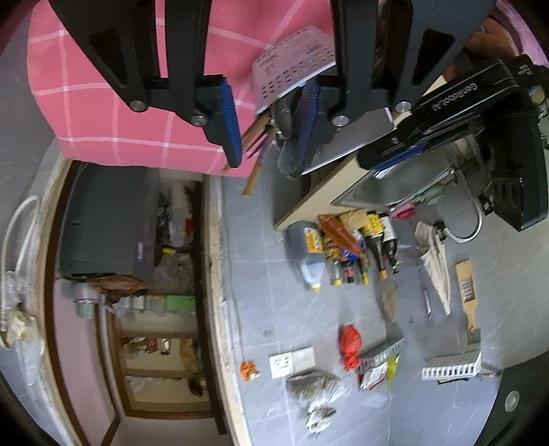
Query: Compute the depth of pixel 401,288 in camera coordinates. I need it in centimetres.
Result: 79.9 centimetres
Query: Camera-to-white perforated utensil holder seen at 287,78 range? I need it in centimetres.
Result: 17.2 centimetres
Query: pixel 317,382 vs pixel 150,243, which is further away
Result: Pixel 150,243
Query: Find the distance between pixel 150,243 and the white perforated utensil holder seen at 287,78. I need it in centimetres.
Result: 136.4 centimetres
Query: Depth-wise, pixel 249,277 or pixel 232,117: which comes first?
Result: Pixel 232,117
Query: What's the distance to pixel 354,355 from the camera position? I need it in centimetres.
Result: 64.1 centimetres
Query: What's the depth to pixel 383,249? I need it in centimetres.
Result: 76.9 centimetres
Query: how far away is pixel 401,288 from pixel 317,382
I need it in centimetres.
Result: 56.4 centimetres
